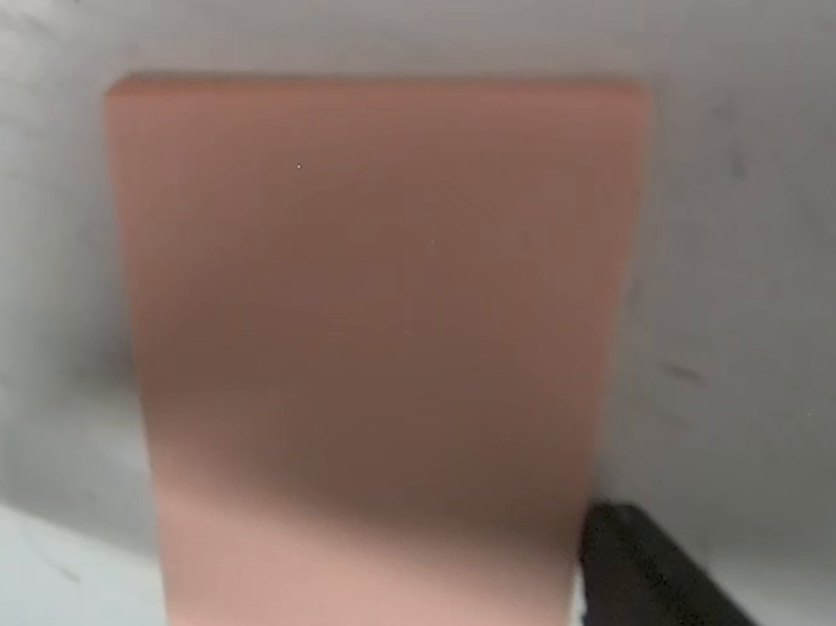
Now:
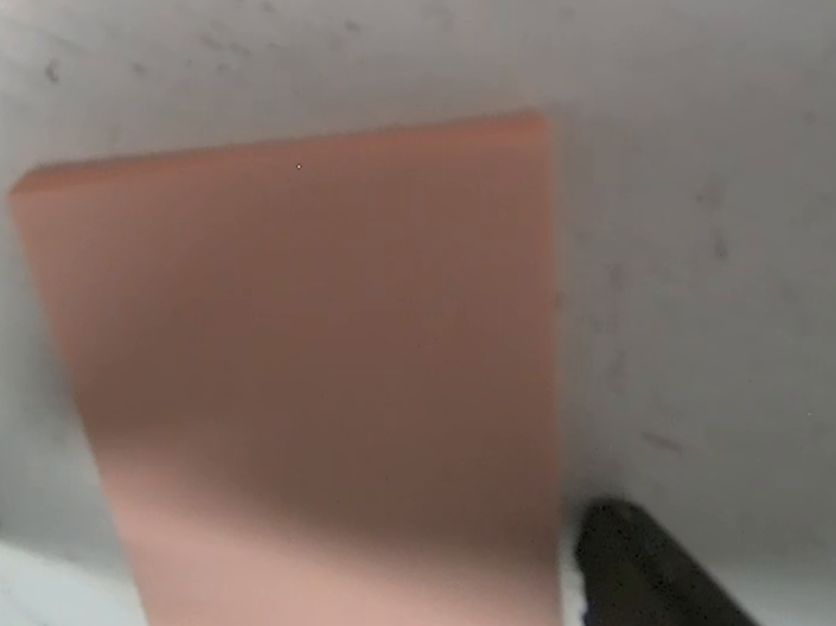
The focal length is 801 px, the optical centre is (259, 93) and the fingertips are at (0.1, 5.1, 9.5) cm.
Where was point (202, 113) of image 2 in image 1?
[220, 30]
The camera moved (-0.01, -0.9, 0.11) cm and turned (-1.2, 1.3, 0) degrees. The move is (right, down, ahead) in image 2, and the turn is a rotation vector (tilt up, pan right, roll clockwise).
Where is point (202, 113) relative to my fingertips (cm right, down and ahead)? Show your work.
Match in image 1: (220, 30)
Lens distortion: small
Without the rotation = (220, 30) rotated by (1.2, -1.3, 0) degrees = (202, 13)
Parallax in y = 13 - 113 = -100 px
Pixels from centre = 13 - 93 = -80 px
Depth = (focal length * move down - pixels from centre * move ahead) / parallax = (801 * (-0.9) - (-80) * 0.11) / (-100) = (-720.9 - (-8.8)) / (-100) = -712.1 / (-100) = 7.1 cm
Right of the camera = (x - centre x) * depth / focal length = (202 - 259) * 7.1 / 801 = -0.5 cm
Down from the camera = (y - centre y) * depth / focal length = (113 - 93) * 7.1 / 801 = 0.2 cm
Offset = (right, down, depth) - fingertips = (-0.5, 0.2, 7.1) - (0.1, 5.1, 9.5) = (-0.6, -4.9, -2.4) cm
Between the fingers? no
